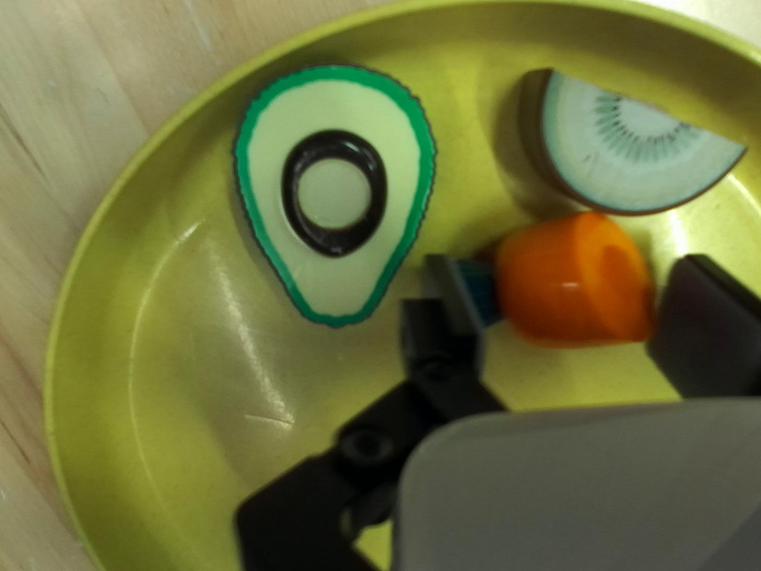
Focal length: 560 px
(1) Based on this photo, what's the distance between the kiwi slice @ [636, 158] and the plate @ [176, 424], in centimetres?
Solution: About 15.7 centimetres apart.
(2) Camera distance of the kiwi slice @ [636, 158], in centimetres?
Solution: I'd estimate 13.2 centimetres.
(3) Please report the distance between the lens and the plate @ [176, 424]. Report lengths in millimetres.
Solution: It's 190 millimetres away.
